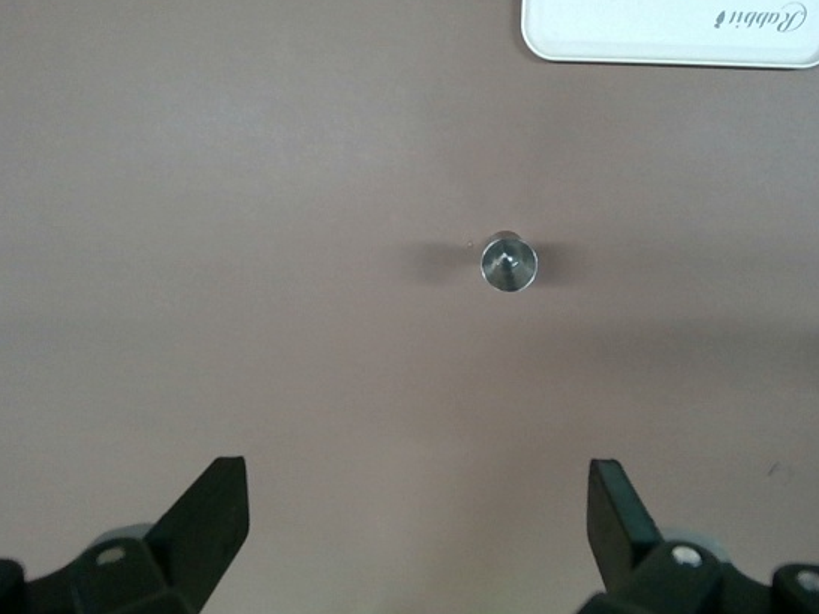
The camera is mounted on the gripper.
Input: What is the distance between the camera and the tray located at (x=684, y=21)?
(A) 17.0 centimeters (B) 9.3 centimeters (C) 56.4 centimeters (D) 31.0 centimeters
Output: C
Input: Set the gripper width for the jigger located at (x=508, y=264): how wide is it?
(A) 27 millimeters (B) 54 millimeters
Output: B
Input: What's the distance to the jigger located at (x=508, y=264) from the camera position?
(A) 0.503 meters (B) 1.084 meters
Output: A
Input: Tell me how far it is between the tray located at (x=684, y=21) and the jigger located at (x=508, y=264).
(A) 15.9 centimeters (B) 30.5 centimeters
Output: B
